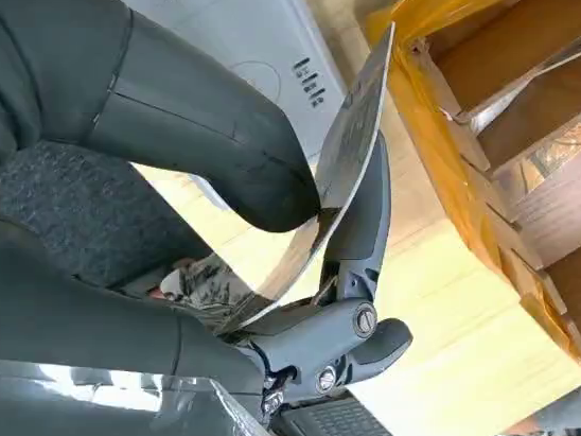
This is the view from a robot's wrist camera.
From the viewpoint of this photo, the point at (x=485, y=207) is 0.204 meters away.
Comparing how far the point at (x=402, y=279) and the sensor at (x=216, y=14) are from the camera, the nearer is the sensor at (x=216, y=14).
Of the point at (x=576, y=333) and the point at (x=456, y=422), the more remote from the camera is the point at (x=456, y=422).
Of the point at (x=326, y=413) and the point at (x=441, y=391), the one with the larger depth is the point at (x=326, y=413).
The point at (x=101, y=271) lies at roughly 1.128 meters from the camera.
